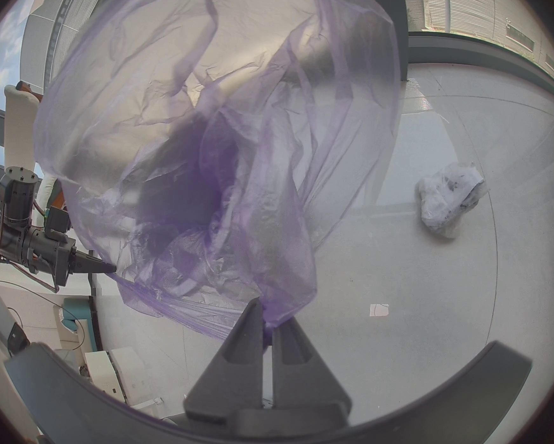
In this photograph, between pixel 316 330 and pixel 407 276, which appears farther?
pixel 316 330

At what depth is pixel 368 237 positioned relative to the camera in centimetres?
26.3

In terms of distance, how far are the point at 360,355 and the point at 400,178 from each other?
32.5cm

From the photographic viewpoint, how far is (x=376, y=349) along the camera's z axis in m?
0.220

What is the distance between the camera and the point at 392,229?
0.810ft

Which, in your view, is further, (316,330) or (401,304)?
(316,330)

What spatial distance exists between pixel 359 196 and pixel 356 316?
21.2 centimetres

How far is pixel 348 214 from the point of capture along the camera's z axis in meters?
0.285

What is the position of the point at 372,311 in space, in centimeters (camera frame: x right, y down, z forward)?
(16.4, 15.2, 23.9)

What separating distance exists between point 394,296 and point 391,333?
0.066 m

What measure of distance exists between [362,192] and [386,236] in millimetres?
89

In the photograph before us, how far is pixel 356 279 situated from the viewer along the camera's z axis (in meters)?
0.262

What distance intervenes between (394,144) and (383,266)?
8.87 inches

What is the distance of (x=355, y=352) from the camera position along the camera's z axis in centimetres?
23.5

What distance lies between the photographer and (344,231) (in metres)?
0.283

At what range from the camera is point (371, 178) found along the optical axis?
0.898 ft

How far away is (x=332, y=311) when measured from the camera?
0.883 feet

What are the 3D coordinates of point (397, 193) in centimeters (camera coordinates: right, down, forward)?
(21.2, -4.8, 25.0)

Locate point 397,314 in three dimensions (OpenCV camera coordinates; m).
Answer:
(0.203, 0.155, 0.219)

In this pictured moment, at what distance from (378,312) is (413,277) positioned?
0.082 m
